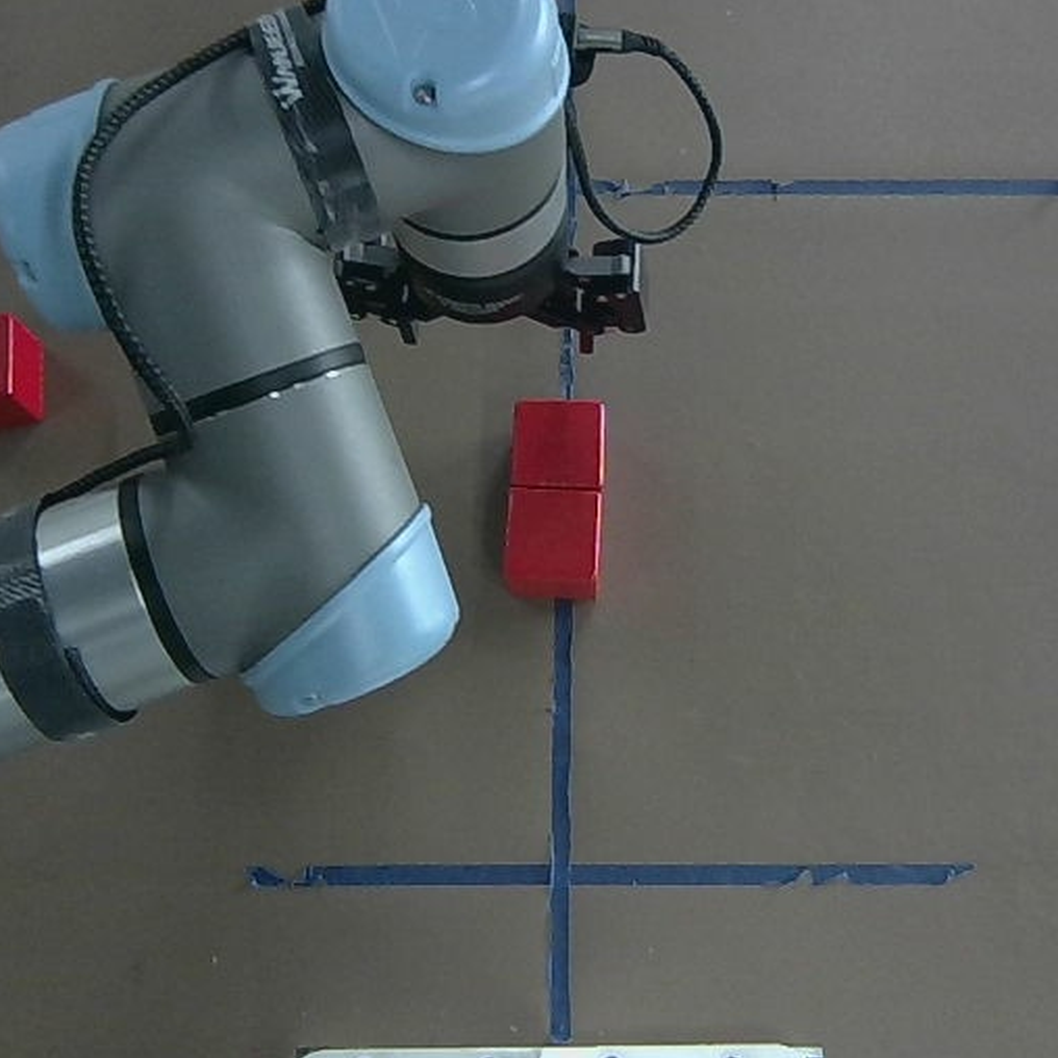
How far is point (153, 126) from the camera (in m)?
0.467
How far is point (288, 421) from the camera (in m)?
0.469
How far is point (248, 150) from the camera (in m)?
0.468
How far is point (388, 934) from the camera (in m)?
0.744
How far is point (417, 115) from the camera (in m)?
0.461
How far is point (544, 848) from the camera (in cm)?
76.1
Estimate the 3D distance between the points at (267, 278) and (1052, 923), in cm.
54.2
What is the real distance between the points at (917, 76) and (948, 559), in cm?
31.3
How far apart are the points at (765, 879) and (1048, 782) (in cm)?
16.0
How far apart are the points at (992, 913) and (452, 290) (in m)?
0.436
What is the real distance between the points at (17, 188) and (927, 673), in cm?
53.9
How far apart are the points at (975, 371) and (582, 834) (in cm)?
34.7
